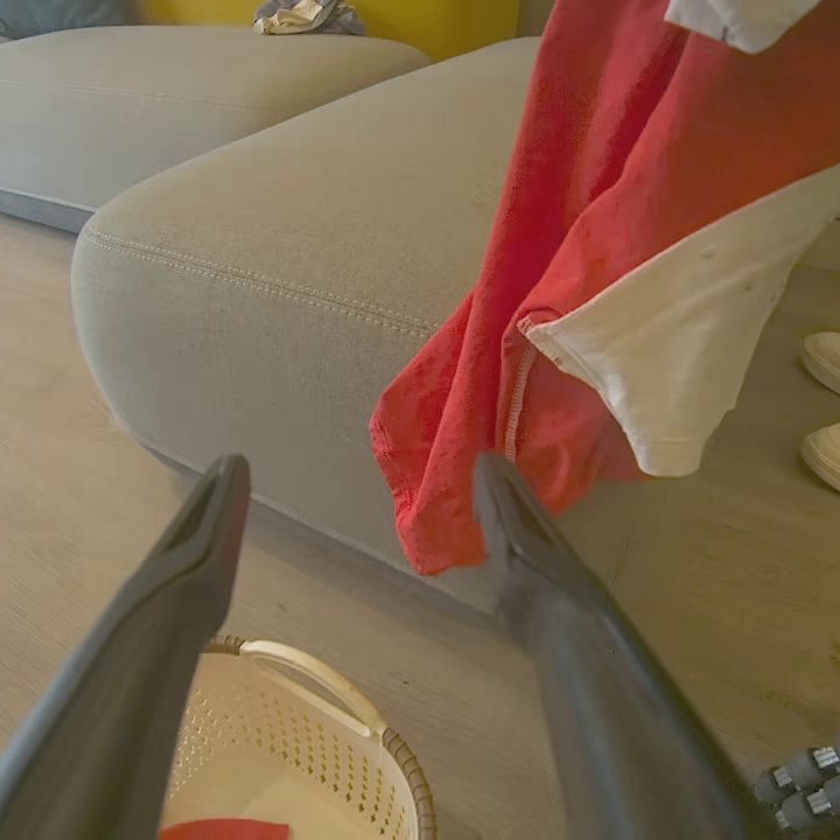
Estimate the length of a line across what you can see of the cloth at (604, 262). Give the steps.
True span ≈ 11.6 cm
Edge pixels: (497, 215), (757, 331)
Apparent span = √((757 - 497)² + (331 - 215)²) = 285 px
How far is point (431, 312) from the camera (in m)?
0.375
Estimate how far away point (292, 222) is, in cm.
44.6
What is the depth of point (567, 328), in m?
0.234
